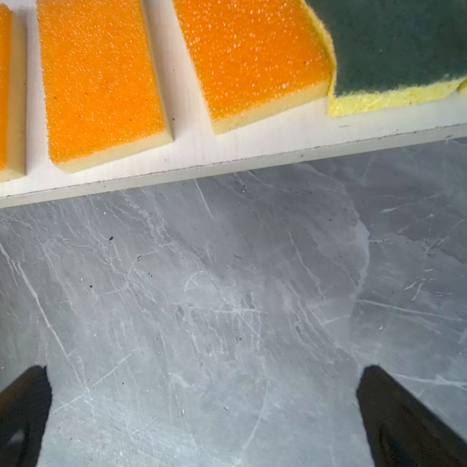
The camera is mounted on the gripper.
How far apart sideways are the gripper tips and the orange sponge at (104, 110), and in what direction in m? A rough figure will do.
Left 0.06 metres
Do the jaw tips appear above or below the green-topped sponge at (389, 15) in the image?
Below
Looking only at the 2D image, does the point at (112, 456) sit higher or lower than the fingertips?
Lower
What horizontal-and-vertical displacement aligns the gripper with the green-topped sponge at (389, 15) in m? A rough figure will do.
Right 0.09 metres; up 0.10 metres
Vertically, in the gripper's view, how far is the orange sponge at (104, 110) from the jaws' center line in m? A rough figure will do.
Up 0.06 metres
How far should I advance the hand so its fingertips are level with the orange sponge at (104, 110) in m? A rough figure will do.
About 0.12 metres
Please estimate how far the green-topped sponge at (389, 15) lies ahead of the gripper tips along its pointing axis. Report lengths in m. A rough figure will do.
About 0.12 metres
